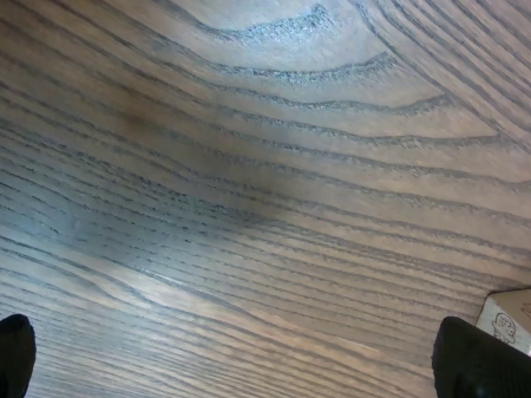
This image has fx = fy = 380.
What's the fingertip-to-target distance if the target is the red-faced cube at (524, 318)? Answer in centimeters.
17.0 centimetres
